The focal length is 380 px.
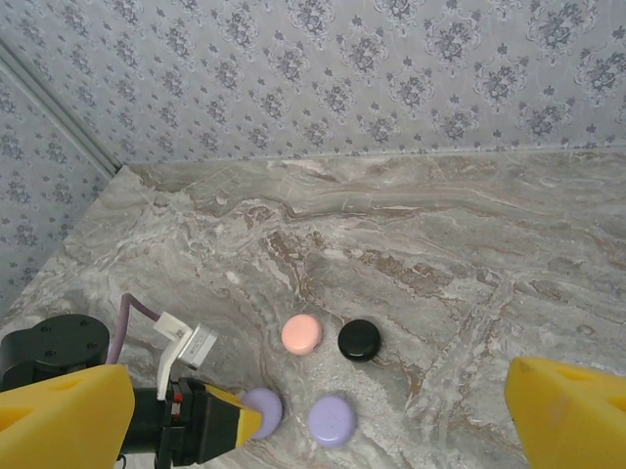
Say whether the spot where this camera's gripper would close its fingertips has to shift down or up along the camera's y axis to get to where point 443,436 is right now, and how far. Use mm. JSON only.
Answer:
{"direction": "down", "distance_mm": 156}

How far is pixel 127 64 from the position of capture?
0.67 metres

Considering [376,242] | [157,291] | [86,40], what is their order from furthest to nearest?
[86,40]
[157,291]
[376,242]

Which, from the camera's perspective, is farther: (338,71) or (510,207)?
(338,71)

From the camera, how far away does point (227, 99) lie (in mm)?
661

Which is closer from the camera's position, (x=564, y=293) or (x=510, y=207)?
(x=564, y=293)

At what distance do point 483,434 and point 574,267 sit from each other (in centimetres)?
21.2

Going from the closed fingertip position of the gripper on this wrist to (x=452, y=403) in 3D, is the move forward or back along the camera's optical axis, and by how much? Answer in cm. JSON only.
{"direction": "forward", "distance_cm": 28.2}

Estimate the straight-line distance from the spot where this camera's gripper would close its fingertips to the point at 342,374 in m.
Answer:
0.36

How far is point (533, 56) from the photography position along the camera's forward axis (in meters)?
0.47

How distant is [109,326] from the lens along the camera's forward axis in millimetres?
581

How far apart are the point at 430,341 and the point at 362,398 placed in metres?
0.10

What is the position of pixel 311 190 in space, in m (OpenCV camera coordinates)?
(-0.005, -0.074, 0.633)

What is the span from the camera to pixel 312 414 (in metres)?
0.39

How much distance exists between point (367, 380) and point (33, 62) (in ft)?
2.74

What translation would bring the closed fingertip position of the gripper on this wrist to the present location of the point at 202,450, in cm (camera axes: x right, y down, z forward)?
(-10.2, 16.1, 25.0)

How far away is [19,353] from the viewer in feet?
0.88

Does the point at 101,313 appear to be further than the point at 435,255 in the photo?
Yes

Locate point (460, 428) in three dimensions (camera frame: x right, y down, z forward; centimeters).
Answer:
(13.9, 18.4, 36.0)

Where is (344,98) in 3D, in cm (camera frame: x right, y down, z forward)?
(4.7, -21.2, 59.1)

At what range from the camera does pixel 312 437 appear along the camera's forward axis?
0.38m

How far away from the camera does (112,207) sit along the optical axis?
0.79 m

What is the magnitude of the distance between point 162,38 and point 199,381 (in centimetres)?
52.4

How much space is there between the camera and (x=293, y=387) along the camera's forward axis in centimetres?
43.4

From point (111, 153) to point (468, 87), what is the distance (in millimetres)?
786

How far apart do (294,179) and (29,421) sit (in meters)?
0.61

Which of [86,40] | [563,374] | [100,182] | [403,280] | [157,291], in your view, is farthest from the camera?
[100,182]
